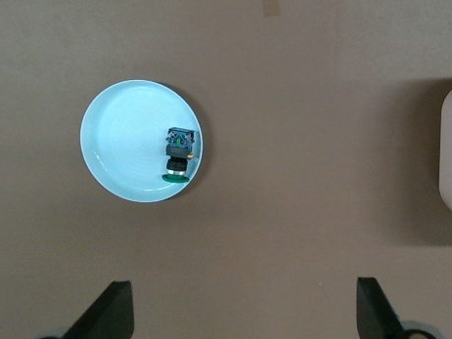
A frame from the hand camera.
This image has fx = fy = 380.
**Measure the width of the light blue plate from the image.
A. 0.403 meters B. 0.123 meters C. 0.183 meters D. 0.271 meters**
C.

